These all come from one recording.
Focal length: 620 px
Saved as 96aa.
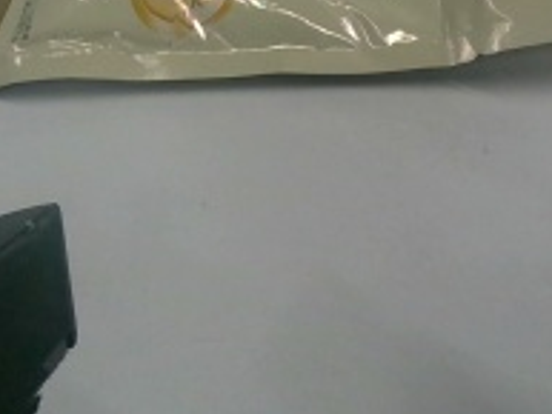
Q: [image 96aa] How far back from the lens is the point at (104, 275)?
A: approx. 15.2 centimetres
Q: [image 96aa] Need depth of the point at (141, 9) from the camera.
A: approx. 17.6 centimetres
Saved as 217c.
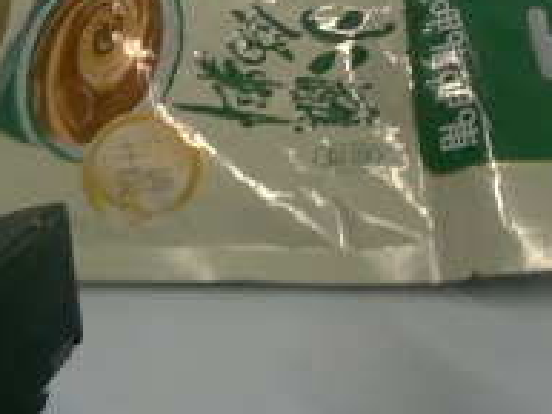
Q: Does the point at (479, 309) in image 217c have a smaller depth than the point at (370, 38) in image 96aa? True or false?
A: true
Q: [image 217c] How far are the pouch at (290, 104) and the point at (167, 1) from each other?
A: approx. 4.7 centimetres
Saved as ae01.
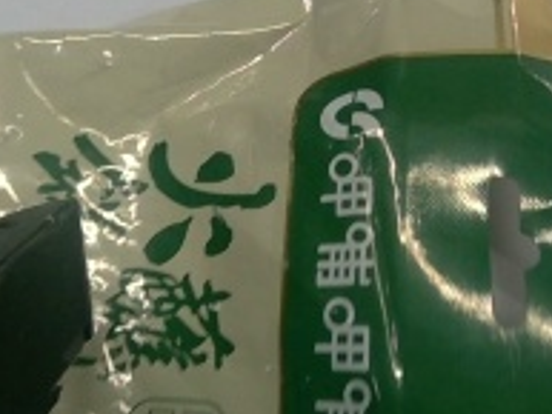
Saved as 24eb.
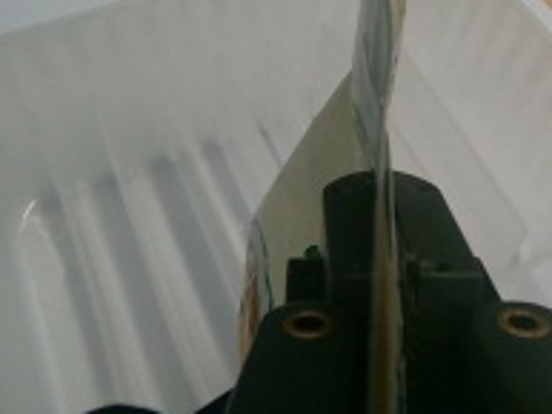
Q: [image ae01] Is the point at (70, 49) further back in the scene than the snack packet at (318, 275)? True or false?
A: true
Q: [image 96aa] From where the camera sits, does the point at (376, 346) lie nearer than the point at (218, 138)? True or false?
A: true
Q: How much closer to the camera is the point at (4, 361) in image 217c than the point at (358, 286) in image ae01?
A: 2.1 centimetres
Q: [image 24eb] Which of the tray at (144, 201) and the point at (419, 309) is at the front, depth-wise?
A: the point at (419, 309)
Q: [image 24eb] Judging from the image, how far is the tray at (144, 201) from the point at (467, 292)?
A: approx. 23.6 centimetres
